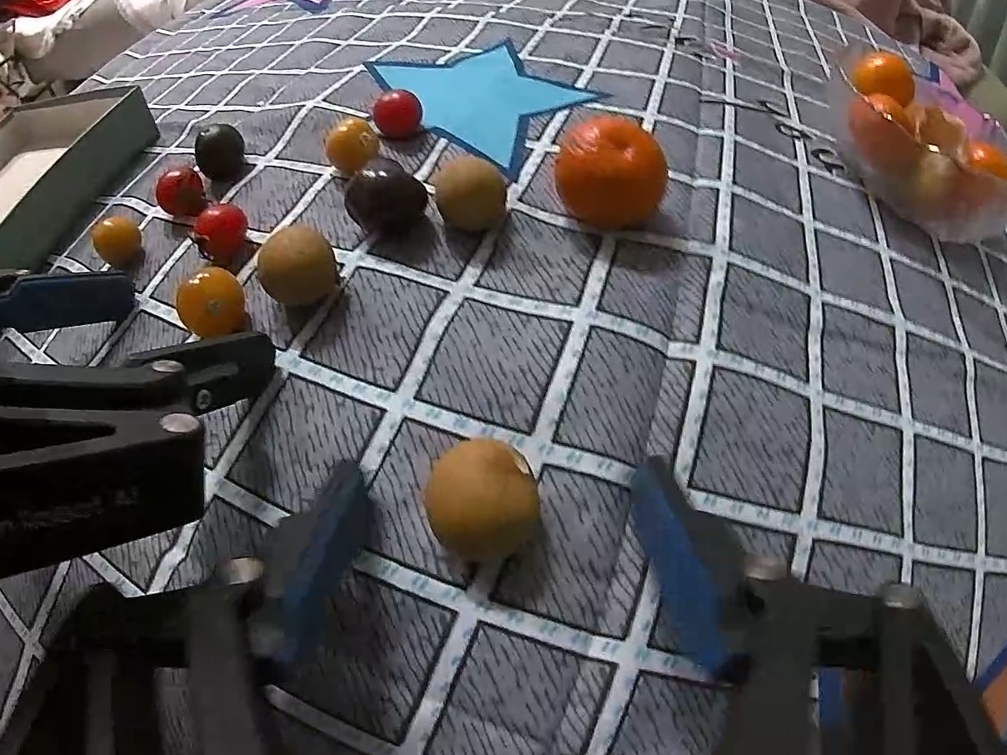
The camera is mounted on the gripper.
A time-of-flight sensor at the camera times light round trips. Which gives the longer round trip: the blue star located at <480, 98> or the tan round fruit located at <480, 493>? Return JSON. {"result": "the blue star"}
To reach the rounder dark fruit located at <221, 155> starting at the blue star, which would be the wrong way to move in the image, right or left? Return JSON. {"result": "right"}
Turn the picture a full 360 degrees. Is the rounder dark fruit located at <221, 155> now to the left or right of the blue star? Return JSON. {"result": "left"}
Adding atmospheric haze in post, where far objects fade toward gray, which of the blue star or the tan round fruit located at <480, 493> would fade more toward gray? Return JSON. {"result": "the blue star"}
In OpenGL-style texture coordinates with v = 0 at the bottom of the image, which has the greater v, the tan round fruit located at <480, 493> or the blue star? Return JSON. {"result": "the blue star"}
